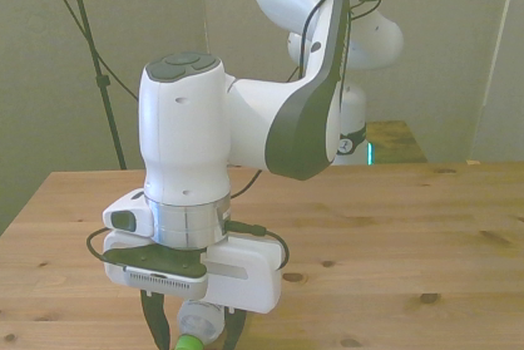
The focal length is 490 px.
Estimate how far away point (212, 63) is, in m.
0.436
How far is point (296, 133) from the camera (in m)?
0.471
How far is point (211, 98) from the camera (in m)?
0.432
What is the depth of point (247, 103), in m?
0.494
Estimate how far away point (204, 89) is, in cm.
42.6
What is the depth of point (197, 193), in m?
0.460
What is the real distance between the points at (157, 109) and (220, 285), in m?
0.194
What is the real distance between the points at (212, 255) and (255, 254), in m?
0.047
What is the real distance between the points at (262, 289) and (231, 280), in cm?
3.4
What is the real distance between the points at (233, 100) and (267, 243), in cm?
14.9
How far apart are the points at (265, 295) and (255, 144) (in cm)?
15.4
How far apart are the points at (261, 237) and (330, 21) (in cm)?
25.3
